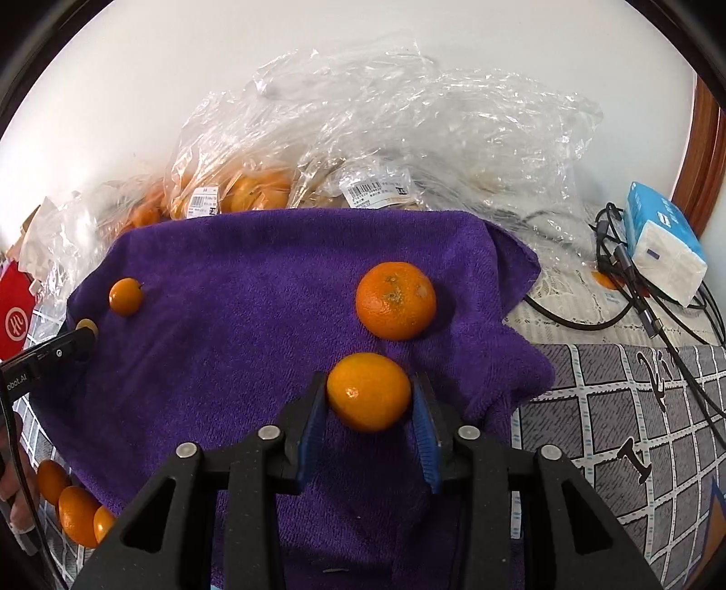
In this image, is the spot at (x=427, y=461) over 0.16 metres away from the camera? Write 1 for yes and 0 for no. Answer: 0
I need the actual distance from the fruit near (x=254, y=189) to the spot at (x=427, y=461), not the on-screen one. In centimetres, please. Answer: 25.5 centimetres or so.
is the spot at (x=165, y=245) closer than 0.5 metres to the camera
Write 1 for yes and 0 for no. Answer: 1
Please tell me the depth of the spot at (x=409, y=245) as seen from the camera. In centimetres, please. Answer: Close to 16.8 centimetres.
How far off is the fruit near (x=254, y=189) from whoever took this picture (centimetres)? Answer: 23.0 centimetres or so.
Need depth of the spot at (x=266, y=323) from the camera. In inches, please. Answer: Its depth is about 6.2 inches.
